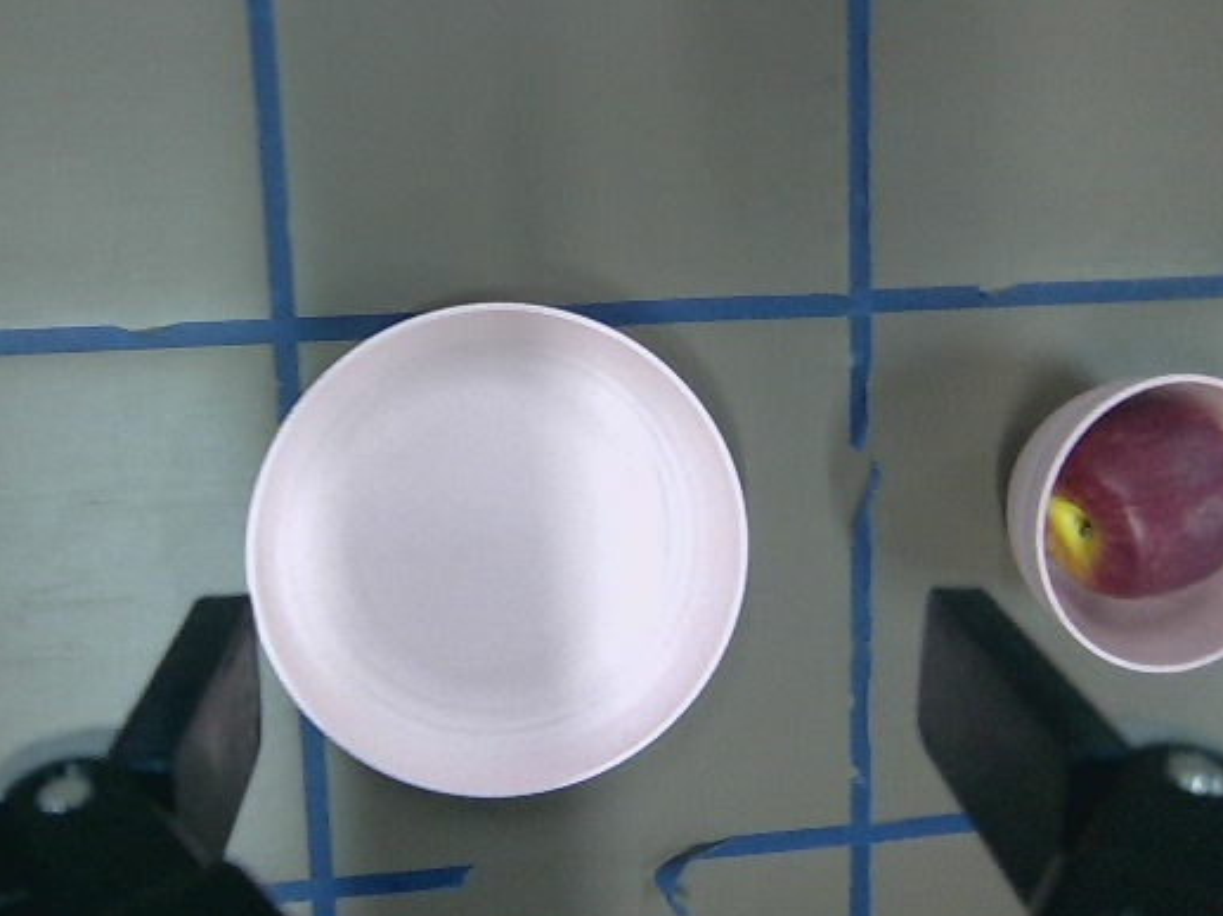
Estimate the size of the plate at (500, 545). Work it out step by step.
Physical span ≈ 19.4 cm
Edge pixels: (319, 727), (672, 374)
Span in pixels = √((672 − 319)² + (727 − 374)²) = 499 px
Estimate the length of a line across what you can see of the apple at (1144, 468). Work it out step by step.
Physical span ≈ 8.1 cm
Edge pixels: (1144, 394), (1144, 595)
Span in pixels = 595 − 394 = 201 px
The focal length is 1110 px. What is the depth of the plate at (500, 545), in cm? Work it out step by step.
Distance from the camera = focal length × physical span / span in pixels = 1110 × 19.4 / 499 = 43.2 cm
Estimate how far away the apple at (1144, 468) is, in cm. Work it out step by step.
Distance from the camera = focal length × physical span / span in pixels = 1110 × 8.1 / 201 = 44.7 cm
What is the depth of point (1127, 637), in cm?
46.1
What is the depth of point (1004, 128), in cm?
46.6
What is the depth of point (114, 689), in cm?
44.5
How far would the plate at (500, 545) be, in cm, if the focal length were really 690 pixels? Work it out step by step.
Distance from the camera = focal length × physical span / span in pixels = 690 × 19.4 / 499 = 26.8 cm
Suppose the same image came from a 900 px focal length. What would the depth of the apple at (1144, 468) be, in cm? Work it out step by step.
Distance from the camera = focal length × physical span / span in pixels = 900 × 8.1 / 201 = 36.3 cm
